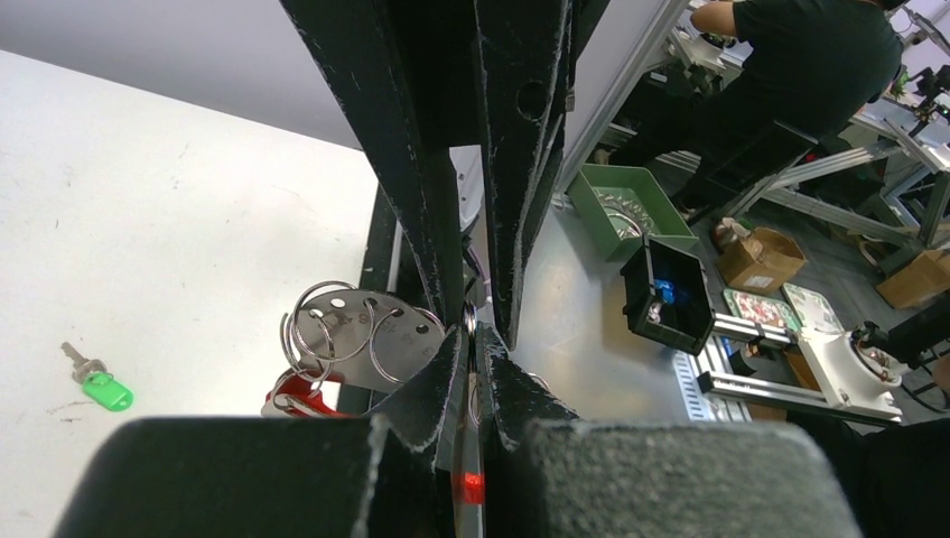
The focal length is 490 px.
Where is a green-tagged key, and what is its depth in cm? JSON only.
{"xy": [103, 389], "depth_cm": 45.5}
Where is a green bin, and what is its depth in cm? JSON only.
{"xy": [624, 182], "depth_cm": 99.7}
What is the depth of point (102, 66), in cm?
72.8
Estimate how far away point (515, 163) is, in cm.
12.1
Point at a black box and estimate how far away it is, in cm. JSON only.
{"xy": [678, 333], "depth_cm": 74.1}
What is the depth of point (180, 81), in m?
0.753
